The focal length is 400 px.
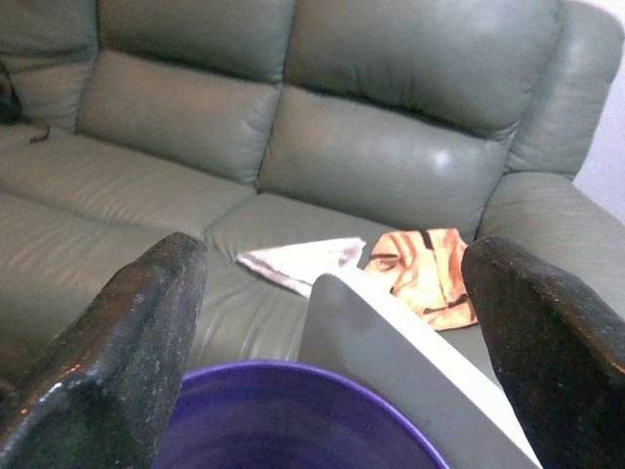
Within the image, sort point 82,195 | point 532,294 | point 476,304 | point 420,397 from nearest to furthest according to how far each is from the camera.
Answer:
1. point 532,294
2. point 476,304
3. point 420,397
4. point 82,195

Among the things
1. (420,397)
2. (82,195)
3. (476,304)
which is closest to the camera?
(476,304)

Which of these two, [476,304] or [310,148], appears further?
[310,148]

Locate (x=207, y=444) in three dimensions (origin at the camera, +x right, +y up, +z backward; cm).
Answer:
(-9.1, -18.9, -34.6)

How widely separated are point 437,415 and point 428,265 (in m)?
0.44

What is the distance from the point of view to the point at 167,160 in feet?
3.15

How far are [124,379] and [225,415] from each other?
1.040 feet

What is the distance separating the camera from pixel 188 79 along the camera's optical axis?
3.150ft

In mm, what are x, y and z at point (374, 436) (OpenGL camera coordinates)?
(51, -167, -318)

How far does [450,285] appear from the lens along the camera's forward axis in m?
0.68

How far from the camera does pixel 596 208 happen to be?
76.6cm

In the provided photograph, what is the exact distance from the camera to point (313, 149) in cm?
88.4

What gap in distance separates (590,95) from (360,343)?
0.85 m

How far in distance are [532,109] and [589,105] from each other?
0.404 ft

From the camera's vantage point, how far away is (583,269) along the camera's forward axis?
0.58 meters

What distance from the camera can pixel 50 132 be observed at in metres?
0.98

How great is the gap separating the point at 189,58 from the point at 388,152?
1.740 feet

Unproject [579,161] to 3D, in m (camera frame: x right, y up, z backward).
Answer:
(0.598, 0.150, -0.879)

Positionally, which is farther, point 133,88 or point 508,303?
point 133,88

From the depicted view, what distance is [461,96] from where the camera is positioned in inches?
32.77

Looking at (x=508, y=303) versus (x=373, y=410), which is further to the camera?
(x=373, y=410)

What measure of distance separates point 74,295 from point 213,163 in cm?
46.6

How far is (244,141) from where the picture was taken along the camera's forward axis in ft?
3.07
